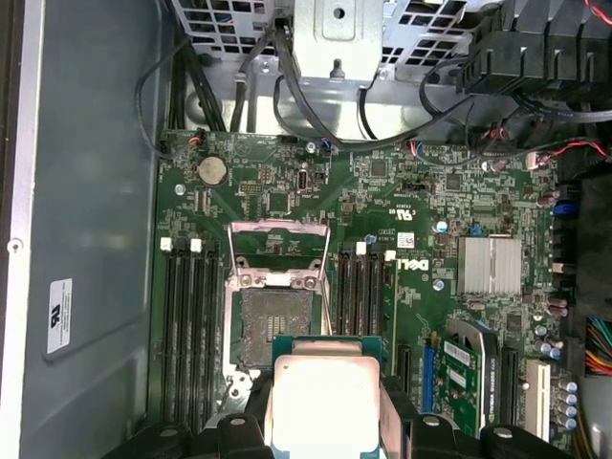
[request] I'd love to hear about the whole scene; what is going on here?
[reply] This is a view down into an open metal computer case with a green motherboard inside. A gripper at the bottom holds a processor near an open socket that has rows of memory slots on both sides. Black cables run across the top, and a finned silver heat sink sits on the right part of the board.
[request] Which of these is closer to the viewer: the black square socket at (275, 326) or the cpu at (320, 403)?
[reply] the cpu
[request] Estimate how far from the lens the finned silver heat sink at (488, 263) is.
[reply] around 27.9 cm
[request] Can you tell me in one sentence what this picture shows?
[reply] A gripper holds a processor above a green motherboard inside an open computer case.
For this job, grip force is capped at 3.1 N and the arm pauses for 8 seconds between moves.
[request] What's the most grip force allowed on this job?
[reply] The grip force is capped at 3.1 N.
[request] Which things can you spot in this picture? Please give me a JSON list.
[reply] ["green motherboard", "CPU", "CPU socket", "memory slots", "finned heat sink", "coin cell battery", "black cables", "metal case", "white label", "gripper"]
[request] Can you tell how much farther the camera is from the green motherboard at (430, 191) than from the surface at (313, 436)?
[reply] around 13.9 cm
